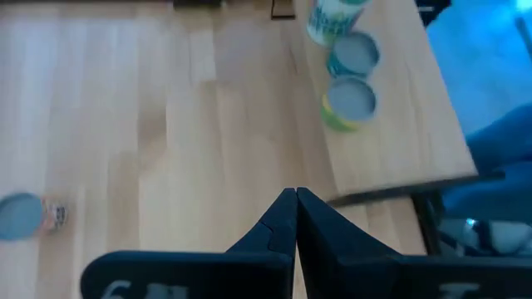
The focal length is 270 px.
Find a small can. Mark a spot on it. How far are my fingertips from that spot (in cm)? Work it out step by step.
Where the fingertips would meet: pixel (293, 199), depth ≈ 11.0 cm
Small can: pixel (32, 214), depth ≈ 36.0 cm
Ahead = object depth - fingertip depth = 36.0 - 11.0 = 25.0 cm
Right of the fingertips ≈ -33.0 cm
Down from the fingertips ≈ 6.5 cm
Straight-line distance = √(ahead² + right² + down²) = √(25.0² + (-33.0)² + 6.5²) = 41.9 cm
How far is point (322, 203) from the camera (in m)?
0.090
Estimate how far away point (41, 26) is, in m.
0.499
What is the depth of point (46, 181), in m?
0.424
